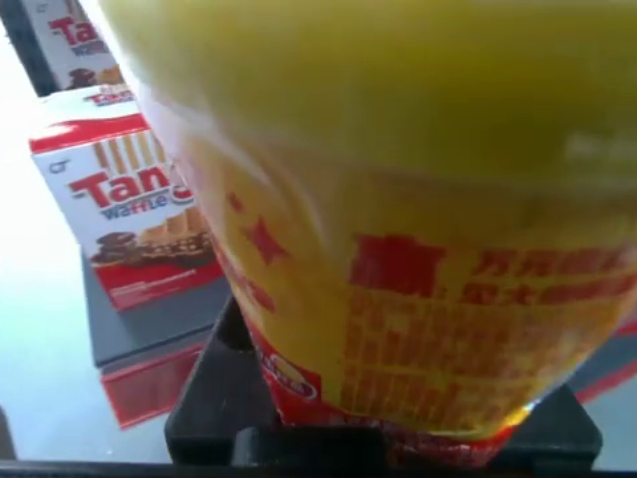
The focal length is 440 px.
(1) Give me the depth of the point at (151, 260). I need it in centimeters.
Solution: approximately 24.5 centimeters
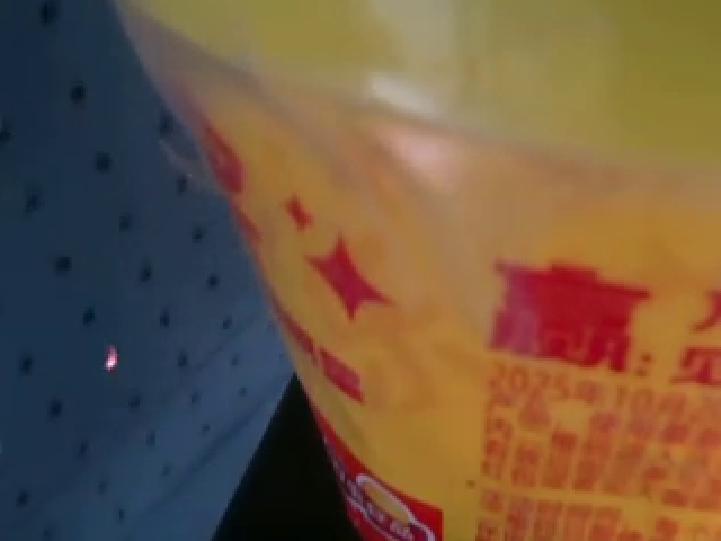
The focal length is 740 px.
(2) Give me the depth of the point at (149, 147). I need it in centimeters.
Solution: approximately 24.9 centimeters
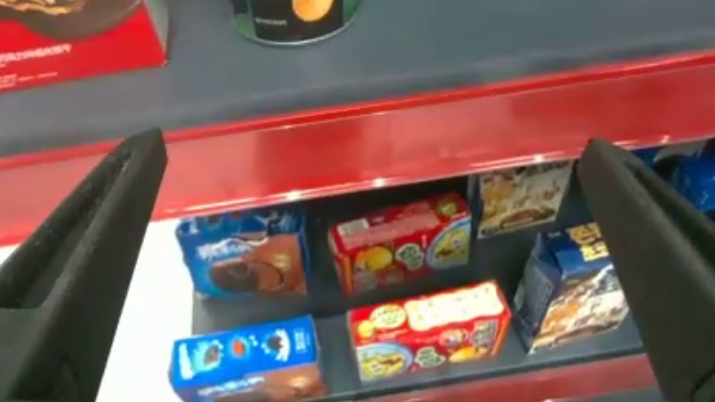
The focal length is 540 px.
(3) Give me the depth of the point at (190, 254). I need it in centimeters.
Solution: approximately 56.4 centimeters
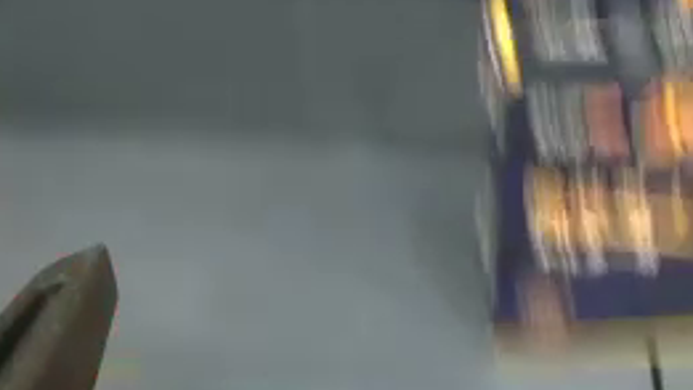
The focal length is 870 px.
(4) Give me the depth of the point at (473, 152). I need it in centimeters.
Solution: approximately 35.7 centimeters
